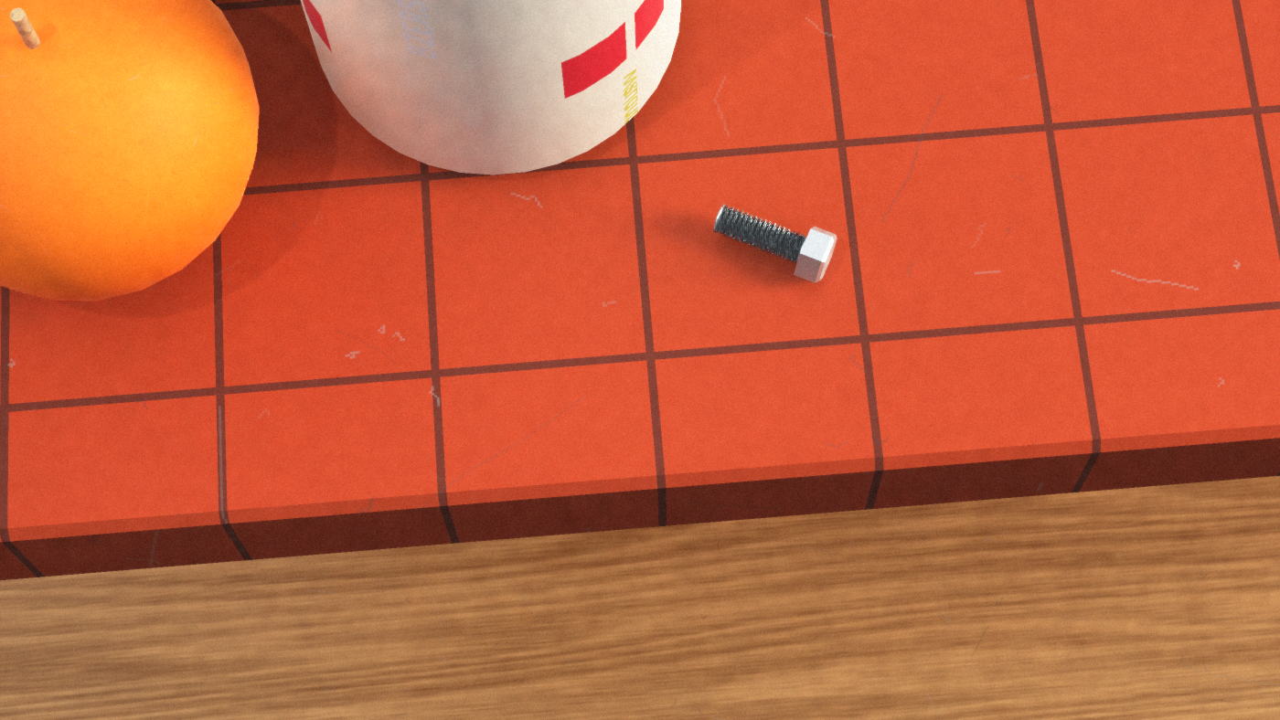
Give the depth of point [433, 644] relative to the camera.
That's 106.8 centimetres.
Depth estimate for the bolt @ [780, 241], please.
45.3 centimetres from the camera.
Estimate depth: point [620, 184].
Point [620, 184] sits about 46.5 centimetres away.
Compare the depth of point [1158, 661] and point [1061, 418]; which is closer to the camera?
Point [1061, 418] is closer to the camera.
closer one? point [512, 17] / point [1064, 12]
Point [512, 17] is nearer the lens.
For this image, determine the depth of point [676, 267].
It's roughly 45.9 centimetres from the lens.
